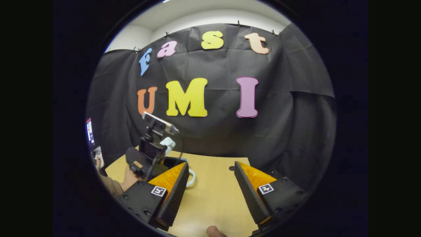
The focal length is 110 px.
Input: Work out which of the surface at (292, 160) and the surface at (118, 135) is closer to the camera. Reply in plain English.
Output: Comparing how far the surface at (292, 160) and the surface at (118, 135) are from the camera, the nearer is the surface at (292, 160).
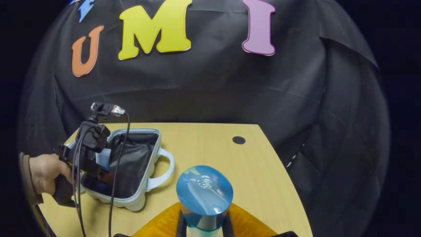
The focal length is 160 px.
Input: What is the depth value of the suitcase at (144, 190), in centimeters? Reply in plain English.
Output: Measured from the camera, the suitcase at (144, 190) is 35.1 cm away.
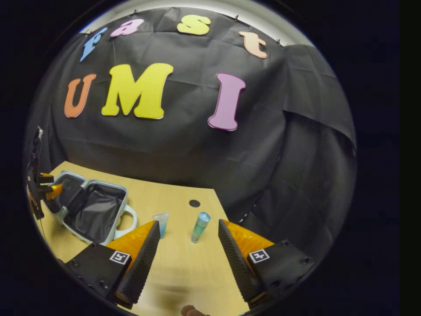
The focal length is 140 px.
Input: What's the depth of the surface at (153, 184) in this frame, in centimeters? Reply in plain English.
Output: The distance from the camera to the surface at (153, 184) is 74.0 cm.
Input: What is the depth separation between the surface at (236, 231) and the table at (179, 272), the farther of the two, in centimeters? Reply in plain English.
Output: From the viewpoint, the table at (179, 272) is farther than the surface at (236, 231) by approximately 16.9 cm.
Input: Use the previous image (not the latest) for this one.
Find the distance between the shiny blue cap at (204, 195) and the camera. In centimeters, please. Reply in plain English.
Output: The shiny blue cap at (204, 195) is at a depth of 8.0 cm.
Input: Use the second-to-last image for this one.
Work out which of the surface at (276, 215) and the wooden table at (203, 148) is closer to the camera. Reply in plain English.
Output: Depth-wise, of the surface at (276, 215) and the wooden table at (203, 148), the nearer is the surface at (276, 215).
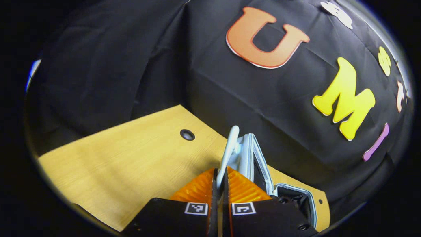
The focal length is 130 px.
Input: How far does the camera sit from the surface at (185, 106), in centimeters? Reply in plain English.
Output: The distance between the lens and the surface at (185, 106) is 54.6 cm.
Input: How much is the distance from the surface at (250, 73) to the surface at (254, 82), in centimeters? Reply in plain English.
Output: The estimated distance from the surface at (254, 82) to the surface at (250, 73) is 4.0 cm.
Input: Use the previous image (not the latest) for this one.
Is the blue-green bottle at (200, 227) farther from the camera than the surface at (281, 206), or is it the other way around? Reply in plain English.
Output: Of the blue-green bottle at (200, 227) and the surface at (281, 206), the one with the larger depth is the surface at (281, 206).
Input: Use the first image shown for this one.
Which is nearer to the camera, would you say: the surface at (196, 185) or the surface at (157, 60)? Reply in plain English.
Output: Comparing the surface at (196, 185) and the surface at (157, 60), the smaller distance from the camera belongs to the surface at (196, 185).
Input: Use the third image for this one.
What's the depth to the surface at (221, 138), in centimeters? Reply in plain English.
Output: The surface at (221, 138) lies at roughly 76.3 cm from the camera.
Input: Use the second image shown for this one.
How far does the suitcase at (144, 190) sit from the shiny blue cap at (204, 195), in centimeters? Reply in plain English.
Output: The distance separating the shiny blue cap at (204, 195) and the suitcase at (144, 190) is roughly 35.8 cm.
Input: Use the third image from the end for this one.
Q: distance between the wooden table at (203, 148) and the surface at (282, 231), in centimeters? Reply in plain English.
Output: Measured point to point, the wooden table at (203, 148) and the surface at (282, 231) are 43.8 cm apart.
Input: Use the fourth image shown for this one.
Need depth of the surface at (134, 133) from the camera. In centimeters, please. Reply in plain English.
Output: The surface at (134, 133) lies at roughly 28.5 cm from the camera.
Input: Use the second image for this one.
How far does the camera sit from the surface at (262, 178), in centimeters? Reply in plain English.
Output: The distance between the lens and the surface at (262, 178) is 46.9 cm.
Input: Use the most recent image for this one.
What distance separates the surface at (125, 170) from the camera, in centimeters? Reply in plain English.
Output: The distance between the lens and the surface at (125, 170) is 19.1 cm.
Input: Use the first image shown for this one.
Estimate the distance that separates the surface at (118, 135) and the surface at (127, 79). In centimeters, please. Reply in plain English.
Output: The 3D distance between the surface at (118, 135) and the surface at (127, 79) comes to 80.6 cm.
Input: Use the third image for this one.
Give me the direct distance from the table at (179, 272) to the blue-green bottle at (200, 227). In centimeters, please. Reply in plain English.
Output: Measured in 3D, the distance from the table at (179, 272) to the blue-green bottle at (200, 227) is 18.2 cm.
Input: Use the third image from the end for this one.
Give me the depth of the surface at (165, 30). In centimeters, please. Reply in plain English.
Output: Relative to the camera, the surface at (165, 30) sits at a depth of 60.5 cm.
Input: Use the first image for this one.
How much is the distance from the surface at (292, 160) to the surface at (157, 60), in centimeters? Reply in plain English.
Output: Between the surface at (292, 160) and the surface at (157, 60), the distance is 171.7 cm.
